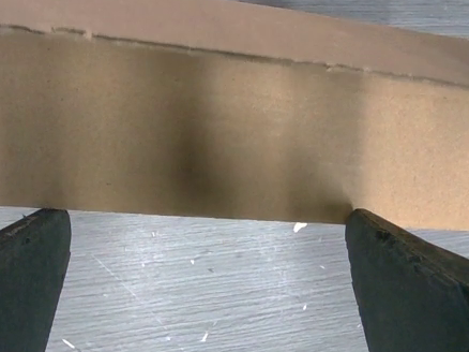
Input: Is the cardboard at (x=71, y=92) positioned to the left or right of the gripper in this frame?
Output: left
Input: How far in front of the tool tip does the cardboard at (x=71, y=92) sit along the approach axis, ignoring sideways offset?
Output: It's 0.6 cm.
